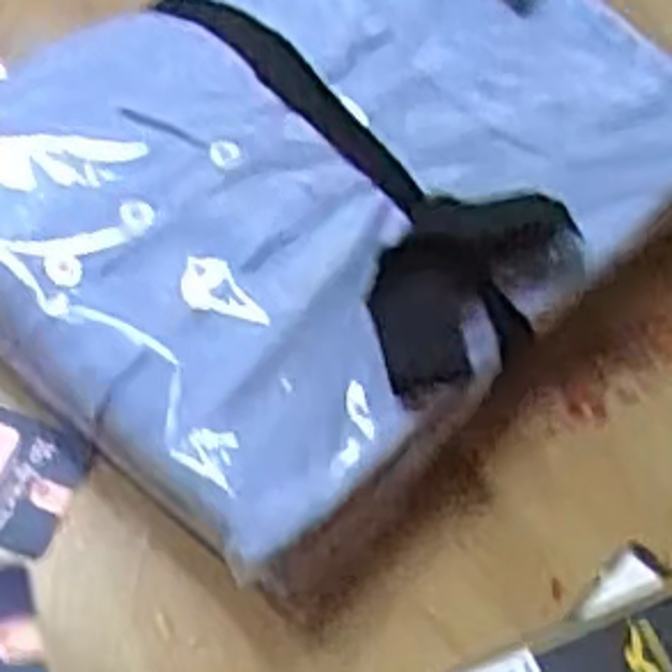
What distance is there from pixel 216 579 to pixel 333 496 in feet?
0.17

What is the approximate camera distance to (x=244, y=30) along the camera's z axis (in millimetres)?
482

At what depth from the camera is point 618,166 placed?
0.49m

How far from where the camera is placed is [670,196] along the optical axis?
19.53 inches

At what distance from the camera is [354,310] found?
42.6 cm

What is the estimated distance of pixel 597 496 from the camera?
0.46 metres

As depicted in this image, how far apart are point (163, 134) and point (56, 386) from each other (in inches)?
3.73

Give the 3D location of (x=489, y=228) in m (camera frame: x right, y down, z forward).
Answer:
(0.053, -0.037, 0.451)

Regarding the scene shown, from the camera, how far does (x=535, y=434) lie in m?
0.47

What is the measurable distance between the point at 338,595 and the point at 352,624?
11 mm

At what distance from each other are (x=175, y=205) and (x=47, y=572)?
0.420ft

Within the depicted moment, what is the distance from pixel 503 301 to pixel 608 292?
49 mm

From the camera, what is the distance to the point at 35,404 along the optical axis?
44.0 centimetres

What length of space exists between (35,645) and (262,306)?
5.06 inches

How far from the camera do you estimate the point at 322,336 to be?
0.42 meters

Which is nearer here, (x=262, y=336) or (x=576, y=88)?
(x=262, y=336)

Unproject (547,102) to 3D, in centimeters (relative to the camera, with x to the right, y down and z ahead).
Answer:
(7.9, -8.7, 49.4)

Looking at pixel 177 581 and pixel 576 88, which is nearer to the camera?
pixel 177 581

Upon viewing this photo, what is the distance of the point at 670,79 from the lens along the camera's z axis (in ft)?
1.65

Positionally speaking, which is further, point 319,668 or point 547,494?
point 547,494

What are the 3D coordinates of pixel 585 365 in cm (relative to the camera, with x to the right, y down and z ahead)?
(9.1, 1.1, 48.2)
